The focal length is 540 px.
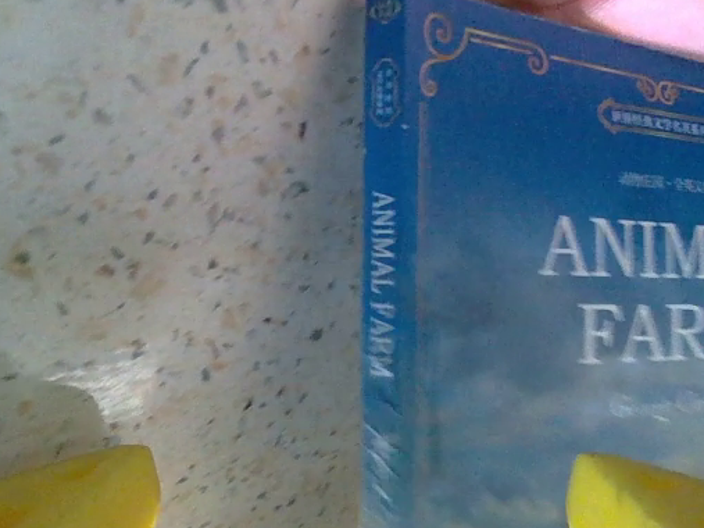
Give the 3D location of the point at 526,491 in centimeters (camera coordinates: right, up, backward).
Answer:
(3.8, -5.0, -11.6)

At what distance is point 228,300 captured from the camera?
107mm

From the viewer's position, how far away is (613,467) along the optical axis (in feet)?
0.263

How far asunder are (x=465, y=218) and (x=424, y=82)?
0.085 feet

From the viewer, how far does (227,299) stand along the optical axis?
0.349 feet

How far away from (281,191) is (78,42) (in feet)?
0.146

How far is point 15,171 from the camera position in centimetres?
7.4

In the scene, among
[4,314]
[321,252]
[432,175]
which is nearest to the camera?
[4,314]

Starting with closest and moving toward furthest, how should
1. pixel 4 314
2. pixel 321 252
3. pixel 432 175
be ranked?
pixel 4 314 → pixel 432 175 → pixel 321 252

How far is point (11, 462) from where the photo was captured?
0.083 meters

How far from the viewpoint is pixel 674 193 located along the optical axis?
0.128 m

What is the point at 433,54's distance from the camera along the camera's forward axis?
0.324 feet

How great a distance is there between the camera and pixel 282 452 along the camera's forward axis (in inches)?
5.16

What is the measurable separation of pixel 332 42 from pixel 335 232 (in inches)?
1.59

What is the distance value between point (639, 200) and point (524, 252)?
36mm

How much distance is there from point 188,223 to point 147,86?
0.077 ft

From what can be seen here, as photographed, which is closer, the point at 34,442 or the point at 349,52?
the point at 34,442

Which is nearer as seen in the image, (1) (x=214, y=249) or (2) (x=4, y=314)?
(2) (x=4, y=314)

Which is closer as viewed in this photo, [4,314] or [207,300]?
[4,314]

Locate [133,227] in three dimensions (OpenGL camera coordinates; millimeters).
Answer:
(-36, 6, -88)

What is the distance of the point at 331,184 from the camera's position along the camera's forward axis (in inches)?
4.73

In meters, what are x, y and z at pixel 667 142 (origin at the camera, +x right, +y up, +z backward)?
(0.074, 0.029, -0.127)
